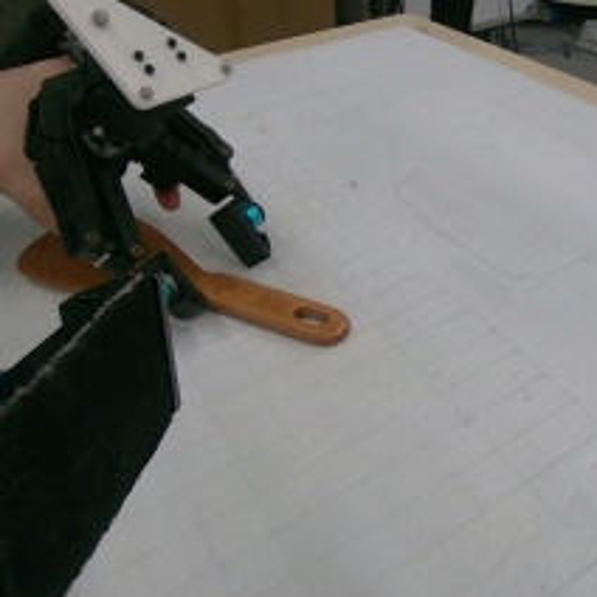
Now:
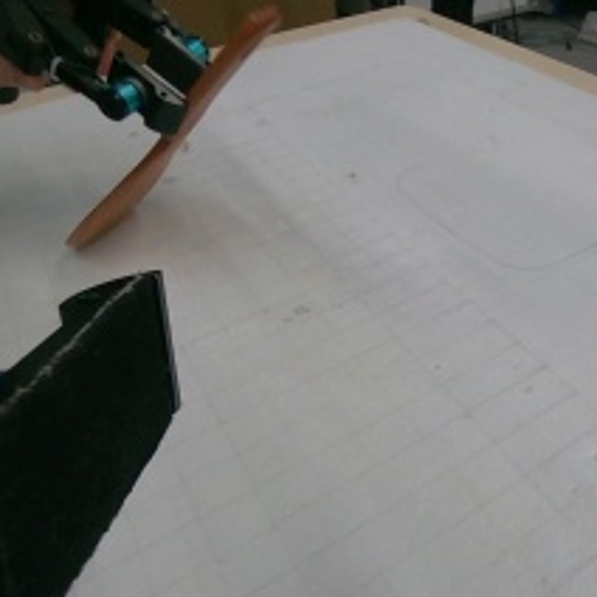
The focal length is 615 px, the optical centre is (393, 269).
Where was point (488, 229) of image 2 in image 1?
[488, 237]
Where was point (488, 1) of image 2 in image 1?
[487, 9]
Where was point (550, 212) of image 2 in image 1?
[549, 220]
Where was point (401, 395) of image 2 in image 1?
[401, 402]
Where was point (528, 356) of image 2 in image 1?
[527, 363]
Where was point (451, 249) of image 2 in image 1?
[451, 257]
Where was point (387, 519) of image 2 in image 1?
[387, 526]
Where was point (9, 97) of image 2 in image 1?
moved
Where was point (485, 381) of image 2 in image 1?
[485, 388]
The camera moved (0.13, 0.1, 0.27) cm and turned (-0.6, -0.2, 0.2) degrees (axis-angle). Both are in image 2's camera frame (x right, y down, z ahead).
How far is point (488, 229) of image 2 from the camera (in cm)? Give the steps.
Match in image 1: (488, 237)
Lens distortion: small
Corrected for the turn = (488, 237) rotated by (0.6, 0.2, -0.2) degrees = (490, 230)
Disparity in x = 490 - 488 = 2 px, too small to triangulate
Estimated depth ≈ 38.7 cm
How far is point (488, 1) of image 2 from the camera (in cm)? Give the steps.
Match in image 1: (487, 9)
Lens distortion: small
Corrected for the turn = (487, 9) rotated by (0.6, 0.2, -0.2) degrees = (489, 1)
Disparity in x = 489 - 488 = 1 px, too small to triangulate
Estimated depth ≈ 228.0 cm
